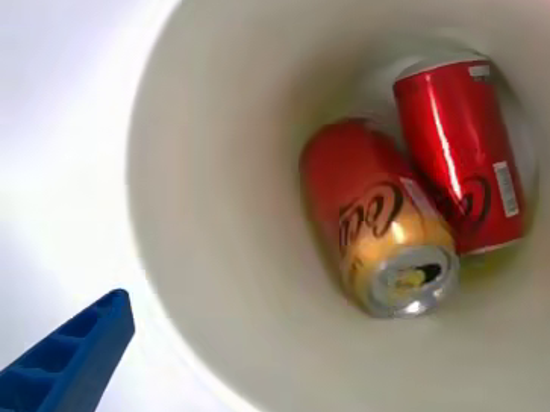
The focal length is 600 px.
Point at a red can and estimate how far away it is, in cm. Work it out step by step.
Location: (453, 121)
Endpoints: (438, 63), (484, 250)
Size in pixels = sqrt((484 - 438)**2 + (250 - 63)**2) = 193 px
Real size ~ 11.5 cm
Distance = focal length * real size / size in pixels = 600 * 11.5 / 193 = 35.8 cm
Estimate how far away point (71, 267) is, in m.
0.47
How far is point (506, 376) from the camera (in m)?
0.24
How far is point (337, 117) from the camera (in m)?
0.41
